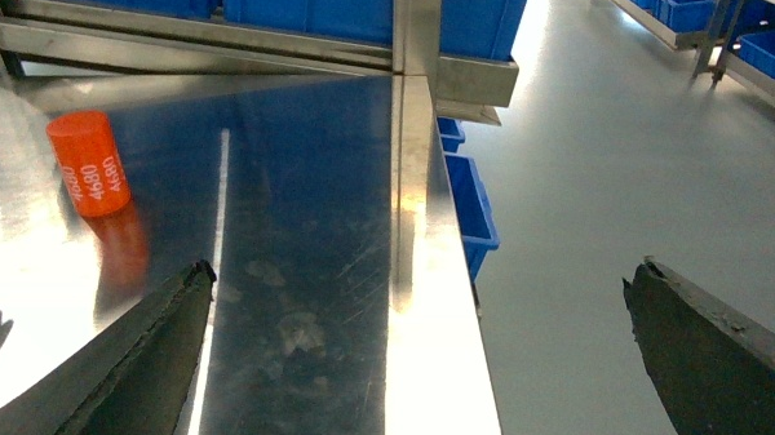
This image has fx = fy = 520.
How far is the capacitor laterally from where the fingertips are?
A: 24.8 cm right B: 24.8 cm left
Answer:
B
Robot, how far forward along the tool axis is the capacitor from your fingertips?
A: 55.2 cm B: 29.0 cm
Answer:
B
